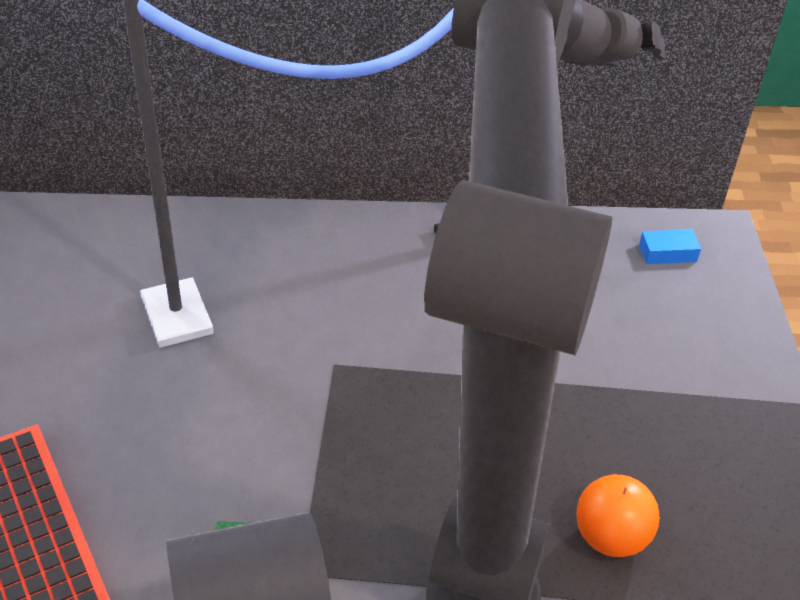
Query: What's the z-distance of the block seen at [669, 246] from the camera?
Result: 140.0 cm
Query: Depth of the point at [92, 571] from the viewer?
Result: 105.1 cm
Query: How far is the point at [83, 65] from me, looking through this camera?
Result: 145.9 cm
